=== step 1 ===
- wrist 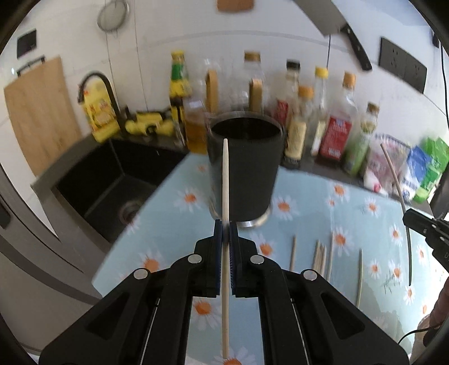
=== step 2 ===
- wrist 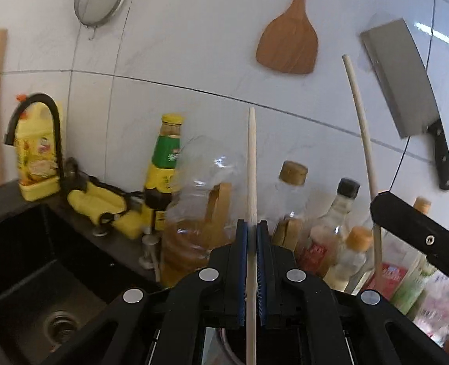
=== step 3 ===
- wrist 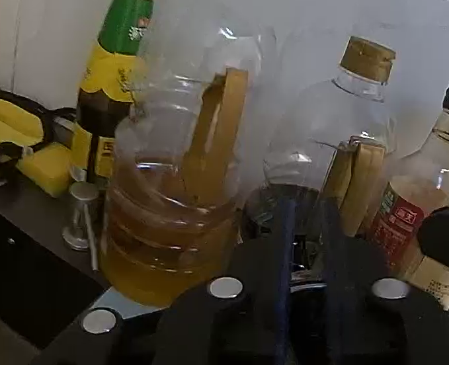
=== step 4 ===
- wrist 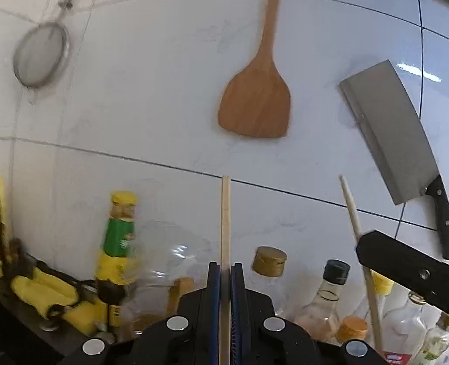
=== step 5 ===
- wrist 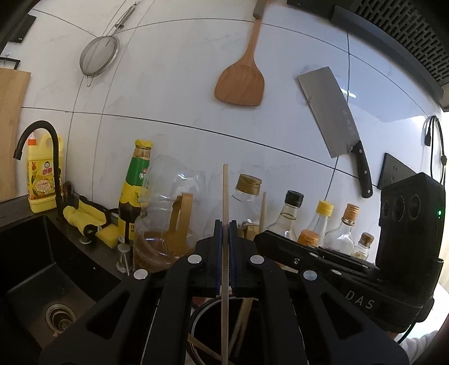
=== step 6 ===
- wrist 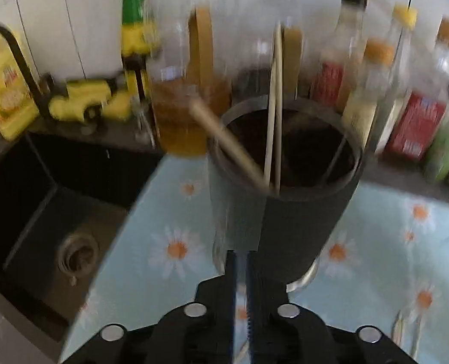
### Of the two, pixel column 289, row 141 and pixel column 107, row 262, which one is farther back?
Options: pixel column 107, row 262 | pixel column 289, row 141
pixel column 107, row 262

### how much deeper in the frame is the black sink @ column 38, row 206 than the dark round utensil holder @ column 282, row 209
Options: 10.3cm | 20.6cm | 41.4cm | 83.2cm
41.4cm

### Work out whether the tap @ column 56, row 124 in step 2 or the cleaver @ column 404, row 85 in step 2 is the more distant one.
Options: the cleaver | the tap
the tap

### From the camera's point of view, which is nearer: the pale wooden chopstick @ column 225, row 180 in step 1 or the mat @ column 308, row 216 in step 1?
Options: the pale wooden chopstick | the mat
the pale wooden chopstick

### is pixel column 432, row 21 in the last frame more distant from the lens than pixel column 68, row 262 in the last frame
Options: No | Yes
No

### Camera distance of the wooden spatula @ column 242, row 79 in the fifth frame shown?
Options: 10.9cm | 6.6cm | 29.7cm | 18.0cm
29.7cm

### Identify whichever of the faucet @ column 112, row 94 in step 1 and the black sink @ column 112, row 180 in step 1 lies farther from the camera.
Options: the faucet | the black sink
the black sink

